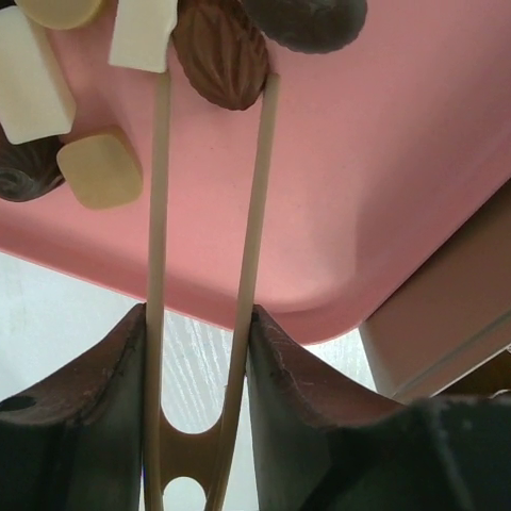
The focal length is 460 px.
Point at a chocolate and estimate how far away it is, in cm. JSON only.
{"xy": [218, 39], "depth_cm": 12.4}
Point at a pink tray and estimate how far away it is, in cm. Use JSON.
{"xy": [418, 112], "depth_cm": 15.0}
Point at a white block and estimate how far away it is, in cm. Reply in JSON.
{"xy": [4, 43], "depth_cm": 12.6}
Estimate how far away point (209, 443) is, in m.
0.122
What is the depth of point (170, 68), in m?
0.143
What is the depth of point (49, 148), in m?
0.152
